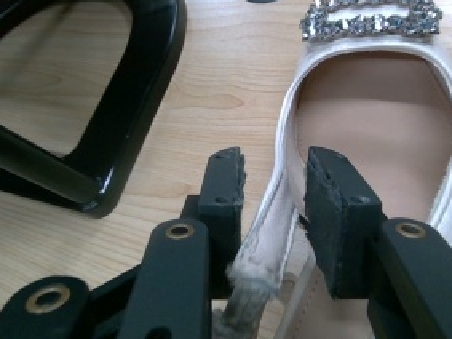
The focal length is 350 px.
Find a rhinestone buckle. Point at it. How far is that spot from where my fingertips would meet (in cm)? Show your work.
Where the fingertips would meet: at (274, 178), depth ≈ 11.2 cm
Rhinestone buckle: at (417, 24), depth ≈ 12.8 cm
Forward = object depth - fingertip depth = 12.8 - 11.2 = 1.6 cm
Right of the fingertips ≈ 5.4 cm
Down from the fingertips ≈ -5.6 cm
Distance = √(forward² + right² + down²) = √(1.6² + 5.4² + (-5.6)²) = 7.9 cm
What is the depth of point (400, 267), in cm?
6.2
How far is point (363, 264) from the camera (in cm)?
7.8
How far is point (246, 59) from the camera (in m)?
0.218
